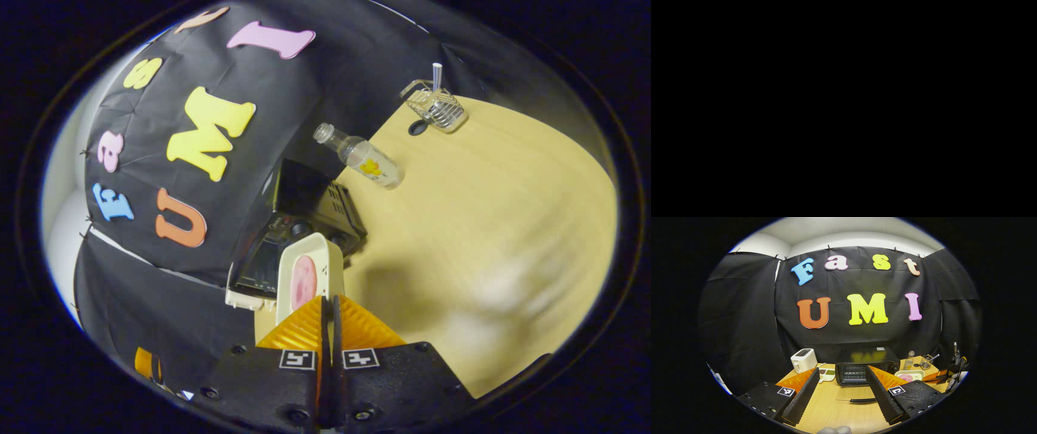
Q1. So how far away from us is the white toaster at (803, 360) in this picture in cm? Number only.
A1. 53.1

Q2. So how far away from us is the black electric oven at (865, 356) in this picture in cm? Number only.
A2. 47.2

Q3. So how far away from us is the surface at (792, 361) in this picture in cm? Number only.
A3. 52.0

Q4. So how far away from us is the surface at (822, 307) in this picture in cm? Number only.
A4. 76.6

Q5. So how far away from us is the surface at (878, 352) in this picture in cm? Number only.
A5. 50.6

Q6. So how far away from us is the surface at (869, 342) in this picture in cm? Number only.
A6. 73.9

